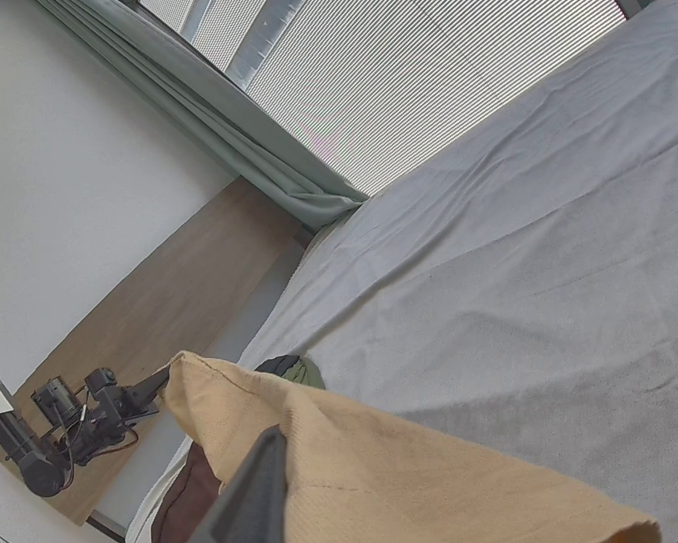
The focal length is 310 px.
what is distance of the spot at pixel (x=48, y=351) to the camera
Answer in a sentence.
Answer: The spot at pixel (x=48, y=351) lies at roughly 69.8 cm from the camera.
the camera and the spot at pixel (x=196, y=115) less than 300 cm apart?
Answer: yes
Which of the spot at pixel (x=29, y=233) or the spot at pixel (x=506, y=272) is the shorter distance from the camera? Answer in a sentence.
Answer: In the depth comparison of the spot at pixel (x=29, y=233) and the spot at pixel (x=506, y=272), the closer one is the spot at pixel (x=506, y=272).
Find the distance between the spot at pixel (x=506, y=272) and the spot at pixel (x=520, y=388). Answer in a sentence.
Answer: Between the spot at pixel (x=506, y=272) and the spot at pixel (x=520, y=388), the distance is 18.4 cm.
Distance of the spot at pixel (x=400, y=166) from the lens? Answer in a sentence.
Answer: From the lens, the spot at pixel (x=400, y=166) is about 125.7 cm away.
